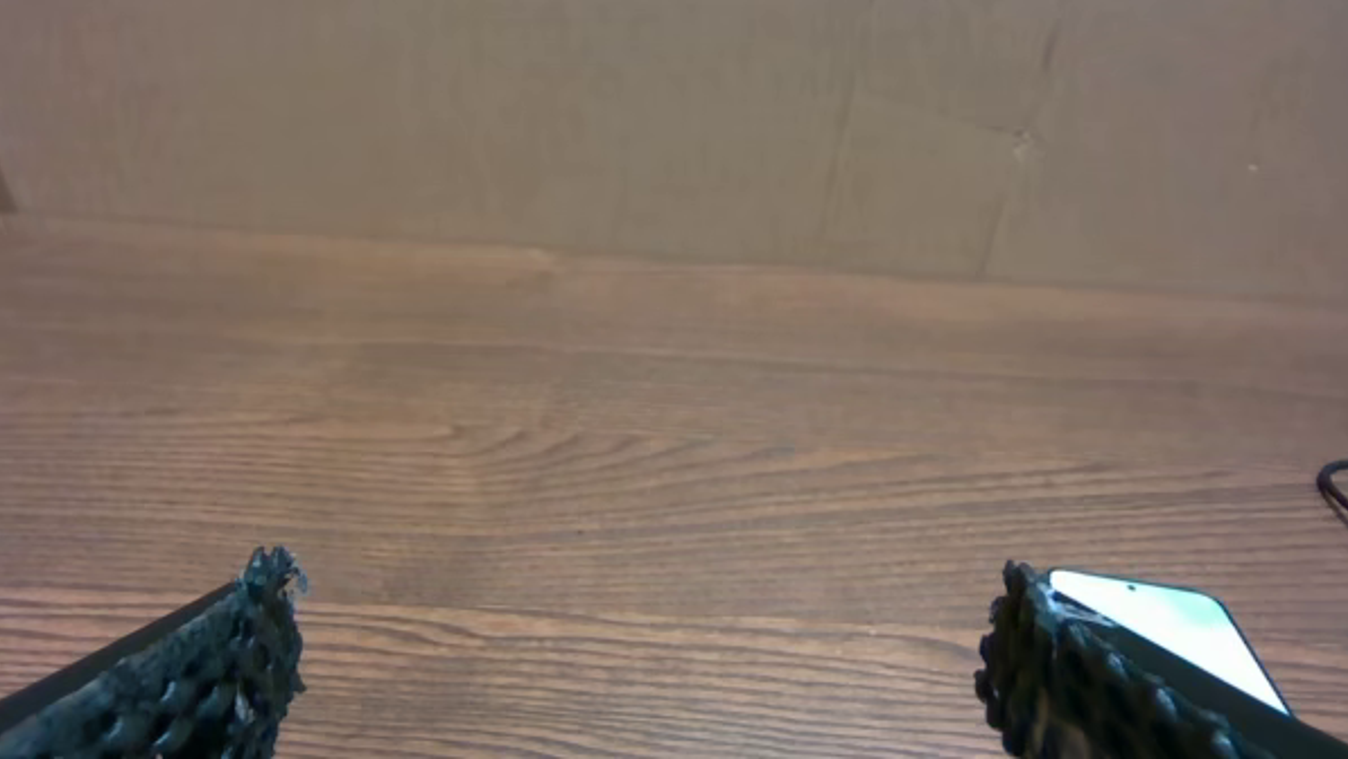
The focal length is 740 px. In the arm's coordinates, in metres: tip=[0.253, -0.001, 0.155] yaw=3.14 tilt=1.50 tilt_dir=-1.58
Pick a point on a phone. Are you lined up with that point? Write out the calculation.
Phone: pixel (1175, 615)
Going straight down, the gripper lands: below the picture
Offset right in the picture ≈ 0.240 m
Offset up in the picture ≈ 0.147 m
Picture right, in the arm's axes = (cos(yaw), sin(yaw)) = (cos(3.14), sin(3.14)) = (-1.000, 0.002)
Picture up, in the arm's axes = (-sin(yaw), cos(yaw)) = (-0.002, -1.000)
Move = offset right × picture right + offset up × picture up = 0.240 × (-1.000, 0.002) + 0.147 × (-0.002, -1.000) = (-0.240, -0.147) m
Goal = tip + move = (0.253, -0.001) + (-0.240, -0.147) = (0.013, -0.148) m
Length of the move = √((-0.240)² + (-0.147)²) = 0.281 m
Lined up (within 0.02 m)? 0.281 ≥ 0.02, so no
